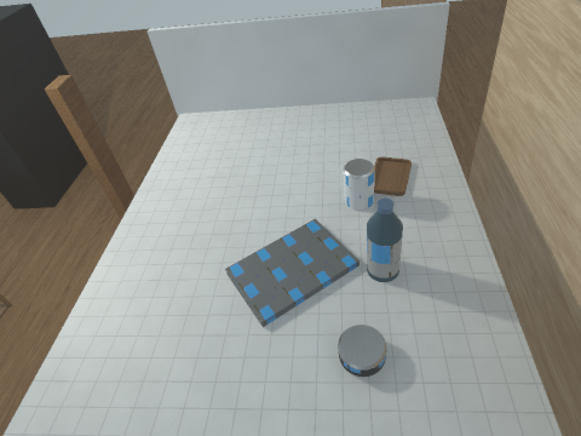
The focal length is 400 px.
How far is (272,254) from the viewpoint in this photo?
0.907 meters

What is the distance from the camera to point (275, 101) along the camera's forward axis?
4.609 feet

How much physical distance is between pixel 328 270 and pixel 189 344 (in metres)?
0.312

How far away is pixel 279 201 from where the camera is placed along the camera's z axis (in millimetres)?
1058

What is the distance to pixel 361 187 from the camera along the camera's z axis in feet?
3.078

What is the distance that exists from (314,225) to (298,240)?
5.7 centimetres

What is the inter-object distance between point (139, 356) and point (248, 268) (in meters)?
0.268

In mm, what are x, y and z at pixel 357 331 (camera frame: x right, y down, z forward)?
(122, 204, 726)

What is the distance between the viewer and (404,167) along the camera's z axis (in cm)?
108.6

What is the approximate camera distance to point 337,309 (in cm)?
80.5

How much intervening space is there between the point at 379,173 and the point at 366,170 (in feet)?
0.539

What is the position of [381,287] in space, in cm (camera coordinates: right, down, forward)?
(18.9, 14.4, 82.6)

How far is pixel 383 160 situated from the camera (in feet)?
3.672

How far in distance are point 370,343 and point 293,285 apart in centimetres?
20.6

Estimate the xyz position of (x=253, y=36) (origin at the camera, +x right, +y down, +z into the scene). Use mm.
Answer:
(-116, -571, 1253)

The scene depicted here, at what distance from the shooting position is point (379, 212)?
0.729 m

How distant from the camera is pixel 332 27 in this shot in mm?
1210
